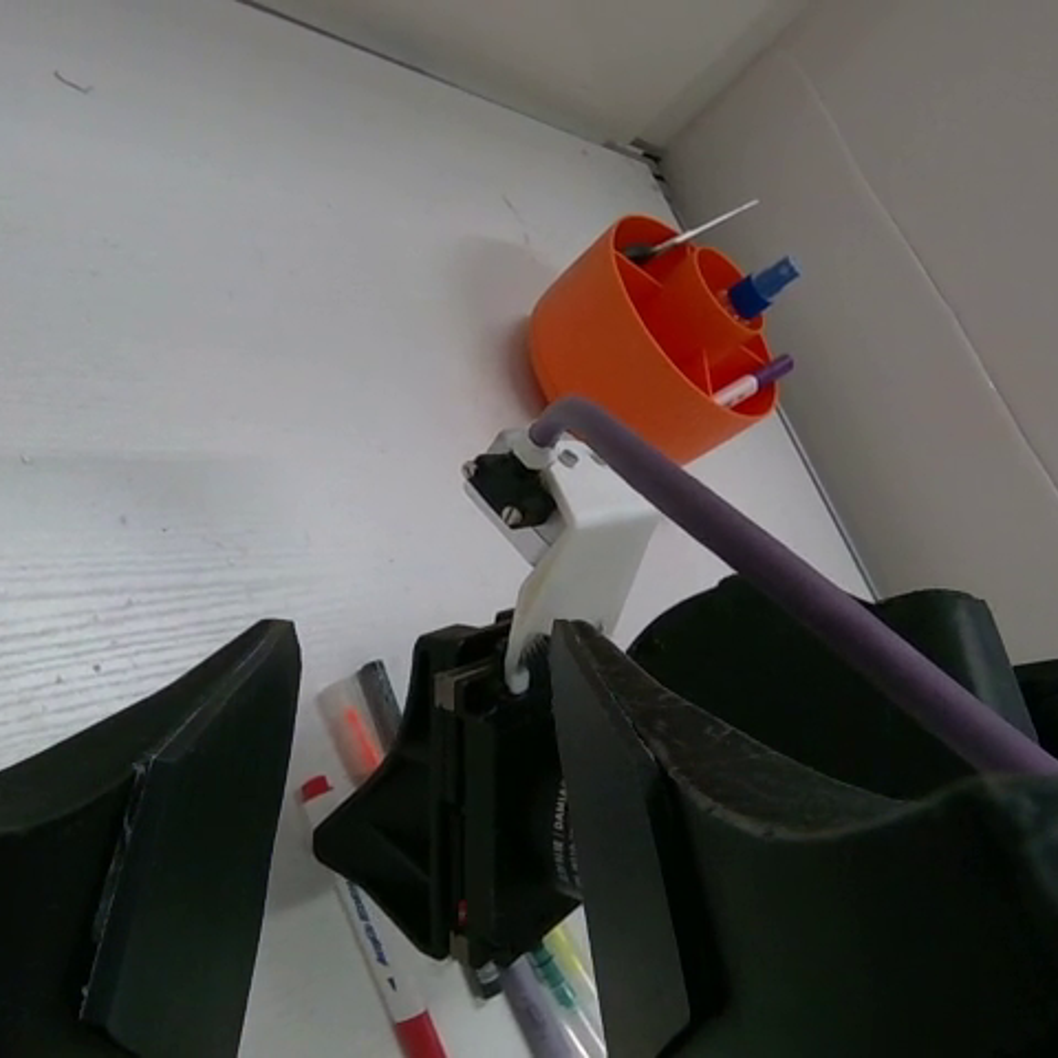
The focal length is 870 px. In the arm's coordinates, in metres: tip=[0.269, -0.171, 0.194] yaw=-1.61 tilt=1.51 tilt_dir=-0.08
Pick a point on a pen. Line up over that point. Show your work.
Pen: pixel (402, 1001)
Where the gripper would land: (93, 868)
Offset right in the image: about 0.120 m
Offset up in the image: about -0.029 m
Image right, in the arm's axes = (cos(yaw), sin(yaw)) = (cos(-1.61), sin(-1.61)) = (-0.039, -0.999)
Image up, in the arm's axes = (-sin(yaw), cos(yaw)) = (0.999, -0.039)
Move = offset right * image right + offset up * image up = 0.120 * (-0.039, -0.999) + (-0.029) * (0.999, -0.039) = (-0.034, -0.119) m
Goal = tip + move = (0.269, -0.171) + (-0.034, -0.119) = (0.235, -0.290) m
Length of the move = sqrt((-0.034)^2 + (-0.119)^2) = 0.124 m
Lined up already (within 0.02 m)? 0.124 >= 0.02, so no
